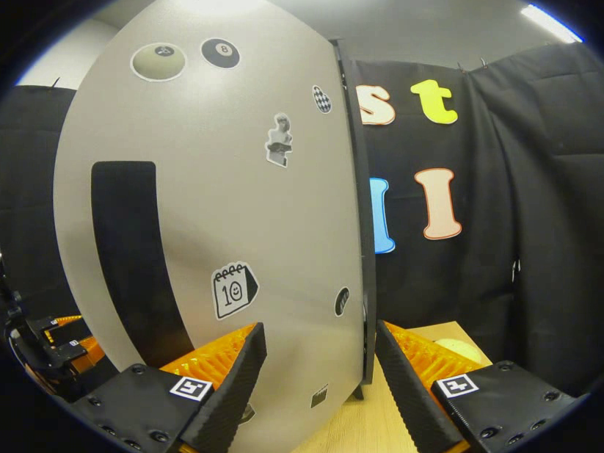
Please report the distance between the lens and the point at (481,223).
28.6 inches
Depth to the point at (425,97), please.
30.5 inches
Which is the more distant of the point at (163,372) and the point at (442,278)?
The point at (442,278)
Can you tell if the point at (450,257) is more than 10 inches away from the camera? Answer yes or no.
Yes
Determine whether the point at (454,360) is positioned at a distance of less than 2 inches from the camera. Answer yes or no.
No
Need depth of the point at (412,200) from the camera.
31.4 inches
